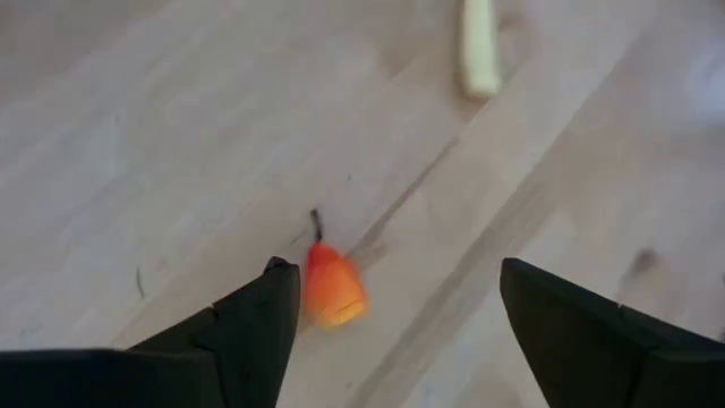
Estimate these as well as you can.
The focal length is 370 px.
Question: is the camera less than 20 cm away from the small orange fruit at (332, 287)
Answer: yes

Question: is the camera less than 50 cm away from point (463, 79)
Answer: yes

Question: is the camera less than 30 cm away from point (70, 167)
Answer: yes

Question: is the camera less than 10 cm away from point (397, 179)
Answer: no

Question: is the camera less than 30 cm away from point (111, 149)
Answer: yes

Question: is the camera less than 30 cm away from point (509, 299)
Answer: yes

